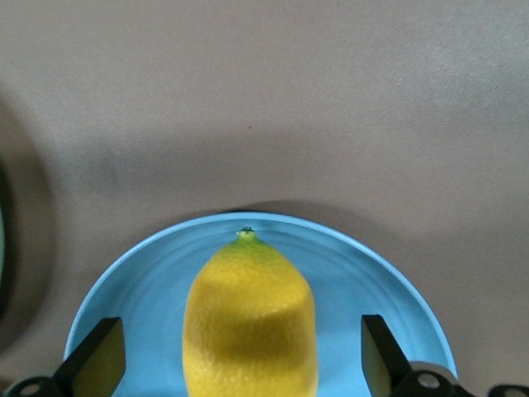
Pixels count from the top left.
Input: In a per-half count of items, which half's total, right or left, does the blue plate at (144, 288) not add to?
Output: right
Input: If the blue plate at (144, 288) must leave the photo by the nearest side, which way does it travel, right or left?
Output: left
